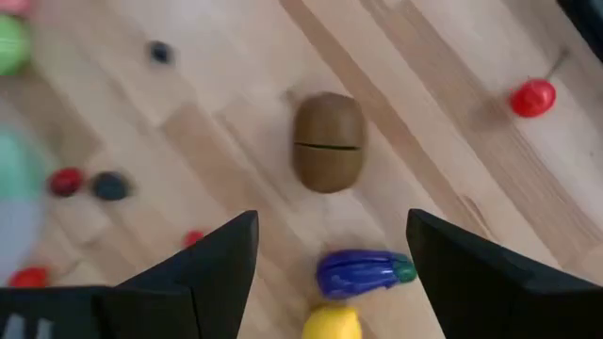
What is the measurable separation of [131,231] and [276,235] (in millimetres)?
124

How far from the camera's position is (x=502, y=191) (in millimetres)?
222

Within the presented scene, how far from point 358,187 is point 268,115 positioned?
0.087 metres

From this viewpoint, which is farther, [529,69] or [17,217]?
[17,217]

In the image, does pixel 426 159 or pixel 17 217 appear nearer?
pixel 426 159

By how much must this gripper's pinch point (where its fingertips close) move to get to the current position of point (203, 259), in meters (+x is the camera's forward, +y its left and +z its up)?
(-0.040, 0.034, -0.001)

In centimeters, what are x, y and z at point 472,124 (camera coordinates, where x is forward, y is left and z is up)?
(21.7, -11.8, 3.3)

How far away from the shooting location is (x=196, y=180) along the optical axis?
0.797 ft

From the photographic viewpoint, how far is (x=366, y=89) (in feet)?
0.723

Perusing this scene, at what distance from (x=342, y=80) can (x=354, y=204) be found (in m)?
0.093

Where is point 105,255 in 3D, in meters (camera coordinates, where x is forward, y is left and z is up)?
(0.261, 0.174, -0.073)

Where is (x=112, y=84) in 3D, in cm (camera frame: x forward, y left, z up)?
(23.7, 15.2, 6.8)

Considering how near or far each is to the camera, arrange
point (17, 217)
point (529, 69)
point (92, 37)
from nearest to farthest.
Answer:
point (529, 69)
point (92, 37)
point (17, 217)

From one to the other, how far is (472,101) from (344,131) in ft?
0.337

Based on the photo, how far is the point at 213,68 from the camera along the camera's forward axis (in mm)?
228

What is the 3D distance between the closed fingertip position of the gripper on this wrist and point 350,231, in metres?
0.133

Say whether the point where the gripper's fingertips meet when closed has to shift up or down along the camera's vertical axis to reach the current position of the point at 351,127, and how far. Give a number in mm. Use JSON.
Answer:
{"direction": "up", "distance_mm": 45}

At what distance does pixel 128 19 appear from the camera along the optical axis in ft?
0.750

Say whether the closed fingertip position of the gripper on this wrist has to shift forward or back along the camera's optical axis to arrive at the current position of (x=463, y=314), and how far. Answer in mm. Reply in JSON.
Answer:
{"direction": "back", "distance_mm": 35}

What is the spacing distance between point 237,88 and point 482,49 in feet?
0.576

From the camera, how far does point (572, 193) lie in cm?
21.8

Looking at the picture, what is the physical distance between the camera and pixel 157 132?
240 mm

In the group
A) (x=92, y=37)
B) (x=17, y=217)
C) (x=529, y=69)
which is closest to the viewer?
(x=529, y=69)

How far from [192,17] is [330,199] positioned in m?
0.170

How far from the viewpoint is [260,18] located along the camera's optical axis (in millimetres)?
220

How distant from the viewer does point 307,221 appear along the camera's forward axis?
9.43 inches

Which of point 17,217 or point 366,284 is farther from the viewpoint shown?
point 17,217
